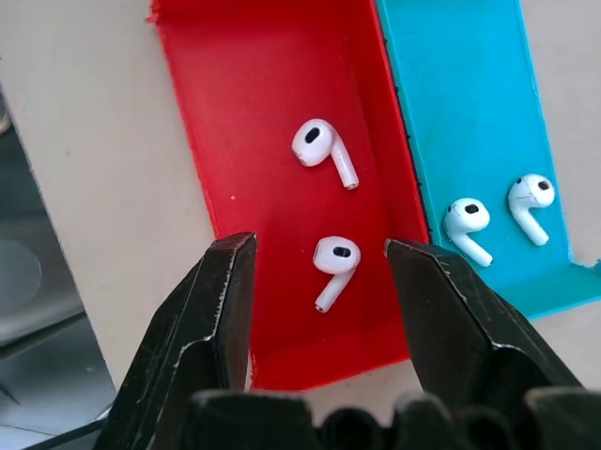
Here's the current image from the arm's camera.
Q: Range to the spot at pixel (416,39)? Report lengths in mm. Answer in JSON.
A: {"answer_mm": 163}
Q: What's the depth of the spot at pixel (312,278) in this frame? Report lengths in mm. Answer in JSON.
A: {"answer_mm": 169}
Q: the depth at the spot at pixel (326,144)? Report lengths in mm. Answer in JSON.
A: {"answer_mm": 159}
Q: What's the 3D distance the spot at pixel (587,255) to the spot at pixel (372,117)? Report lengths in mm. Answer in JSON.
A: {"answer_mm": 132}
Q: What's the depth of the spot at pixel (587,255) in this frame? Report lengths in mm. Answer in JSON.
A: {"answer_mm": 185}
